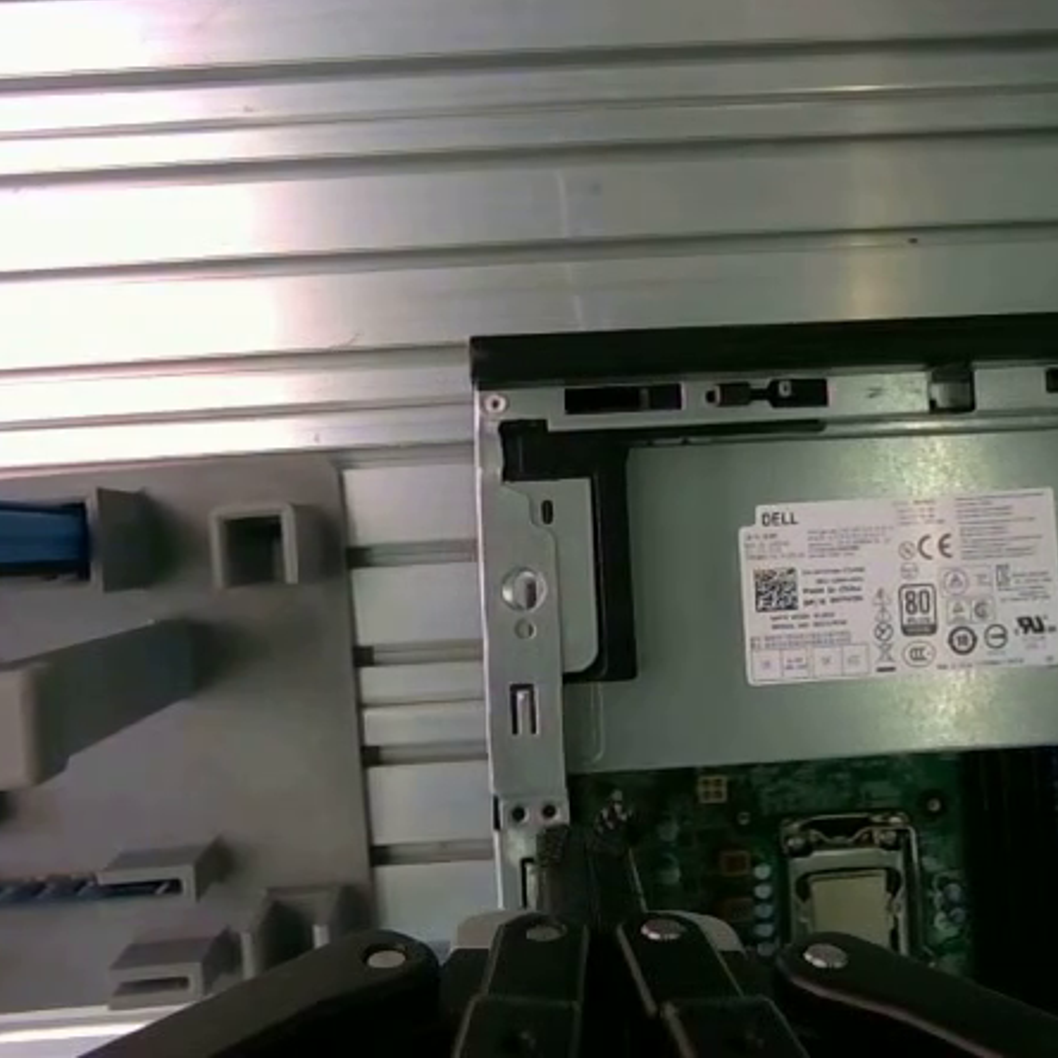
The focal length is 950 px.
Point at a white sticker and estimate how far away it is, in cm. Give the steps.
Pixel: (873, 587)
Opposite edges: (896, 502), (906, 671)
Apparent size = sqrt((906 - 896)^2 + (671 - 502)^2) = 169 px
True size: about 4.0 cm
Depth = focal length * true size / apparent size = 950 * 4.0 / 169 = 22.5 cm
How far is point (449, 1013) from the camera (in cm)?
10.6
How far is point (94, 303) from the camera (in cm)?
37.9
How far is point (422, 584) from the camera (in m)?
0.38
